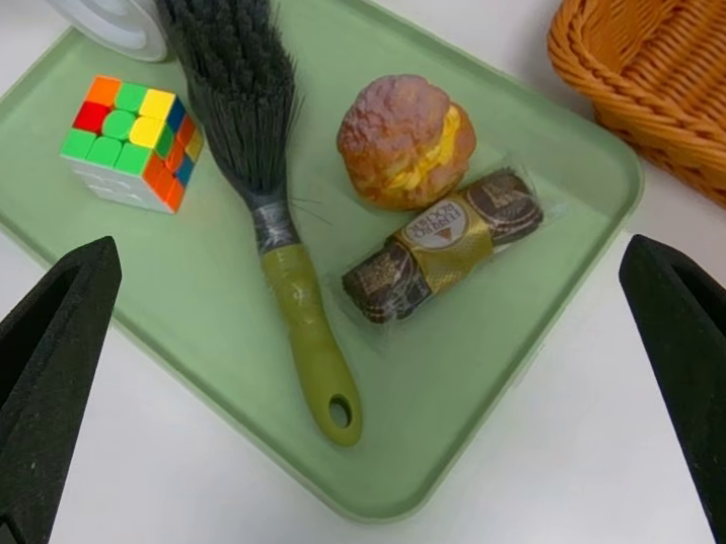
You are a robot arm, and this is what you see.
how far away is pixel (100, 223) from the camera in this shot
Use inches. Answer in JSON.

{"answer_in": 16.2}

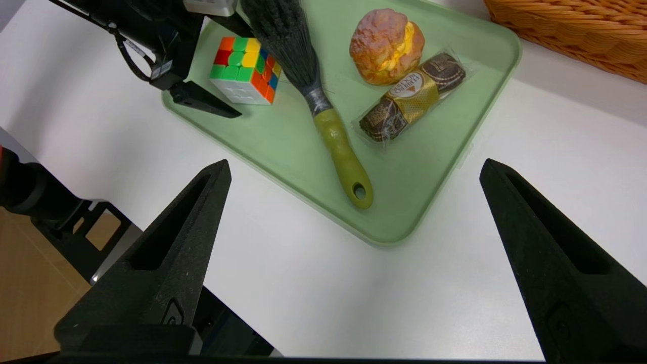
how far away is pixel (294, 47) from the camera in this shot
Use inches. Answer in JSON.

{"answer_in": 12.6}

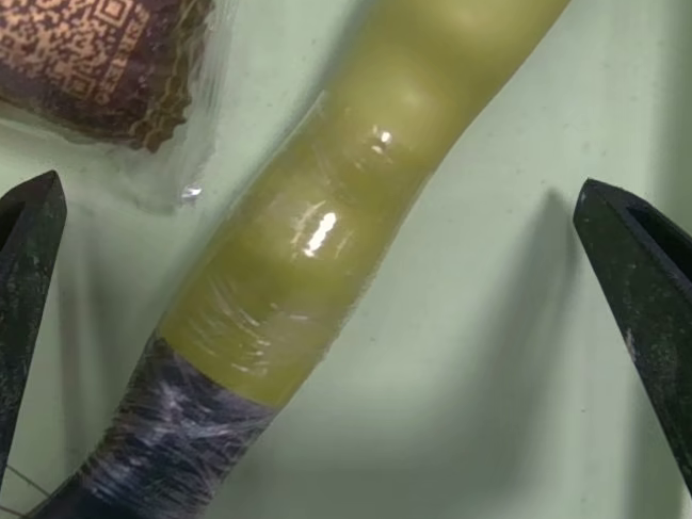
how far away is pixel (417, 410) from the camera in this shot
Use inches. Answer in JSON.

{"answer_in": 5.7}

